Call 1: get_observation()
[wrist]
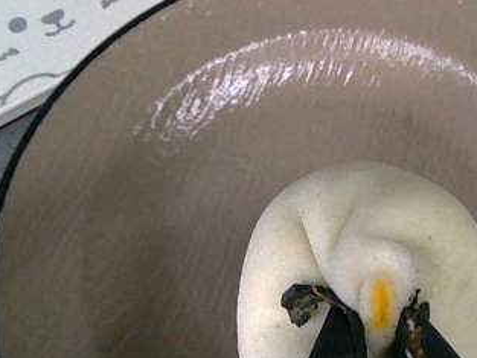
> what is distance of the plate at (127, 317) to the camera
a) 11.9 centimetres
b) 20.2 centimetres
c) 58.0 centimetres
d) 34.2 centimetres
b
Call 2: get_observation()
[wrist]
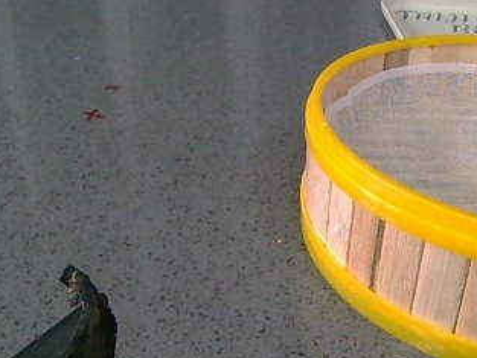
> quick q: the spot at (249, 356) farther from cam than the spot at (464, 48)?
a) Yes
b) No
b
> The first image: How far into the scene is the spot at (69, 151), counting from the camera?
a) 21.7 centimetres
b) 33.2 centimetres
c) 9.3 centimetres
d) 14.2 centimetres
a
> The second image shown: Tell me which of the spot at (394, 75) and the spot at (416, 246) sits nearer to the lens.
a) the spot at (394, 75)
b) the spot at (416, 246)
b
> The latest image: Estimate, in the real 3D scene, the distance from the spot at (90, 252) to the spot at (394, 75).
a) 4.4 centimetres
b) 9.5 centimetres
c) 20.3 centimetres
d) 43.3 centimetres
c
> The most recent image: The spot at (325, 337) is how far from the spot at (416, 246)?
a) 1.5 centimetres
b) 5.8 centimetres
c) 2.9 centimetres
b
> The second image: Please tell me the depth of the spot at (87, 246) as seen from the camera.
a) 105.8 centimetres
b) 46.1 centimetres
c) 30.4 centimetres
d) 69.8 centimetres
c
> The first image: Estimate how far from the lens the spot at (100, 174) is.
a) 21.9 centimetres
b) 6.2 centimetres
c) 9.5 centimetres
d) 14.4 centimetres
a
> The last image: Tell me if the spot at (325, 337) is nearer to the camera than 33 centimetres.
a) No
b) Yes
b
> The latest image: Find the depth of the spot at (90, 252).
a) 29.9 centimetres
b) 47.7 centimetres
a
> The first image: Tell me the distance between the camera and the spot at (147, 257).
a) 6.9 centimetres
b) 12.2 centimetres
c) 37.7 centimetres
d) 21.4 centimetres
d
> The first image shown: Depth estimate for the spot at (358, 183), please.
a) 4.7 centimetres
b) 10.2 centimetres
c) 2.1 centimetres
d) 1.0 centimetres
b
